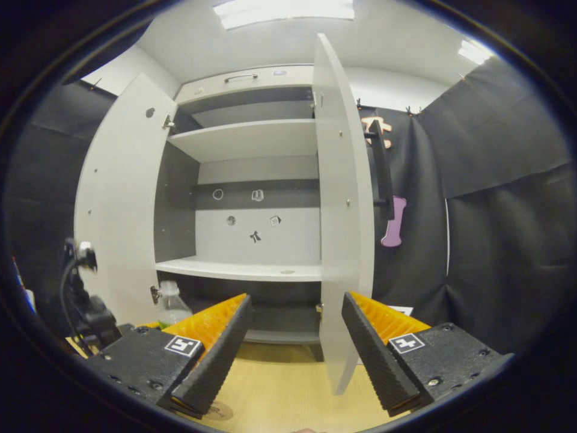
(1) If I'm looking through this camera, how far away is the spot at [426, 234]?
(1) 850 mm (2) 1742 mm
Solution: 1
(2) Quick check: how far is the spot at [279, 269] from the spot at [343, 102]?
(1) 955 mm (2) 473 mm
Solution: 2
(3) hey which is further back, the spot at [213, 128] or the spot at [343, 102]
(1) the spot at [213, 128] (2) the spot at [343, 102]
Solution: 1
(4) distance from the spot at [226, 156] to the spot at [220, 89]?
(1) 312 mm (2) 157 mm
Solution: 1
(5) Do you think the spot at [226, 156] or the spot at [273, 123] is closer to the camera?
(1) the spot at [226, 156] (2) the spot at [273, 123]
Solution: 2
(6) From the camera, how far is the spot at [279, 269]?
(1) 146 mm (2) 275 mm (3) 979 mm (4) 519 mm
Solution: 4
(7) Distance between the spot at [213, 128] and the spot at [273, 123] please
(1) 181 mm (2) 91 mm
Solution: 1
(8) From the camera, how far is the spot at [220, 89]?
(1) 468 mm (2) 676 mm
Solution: 1
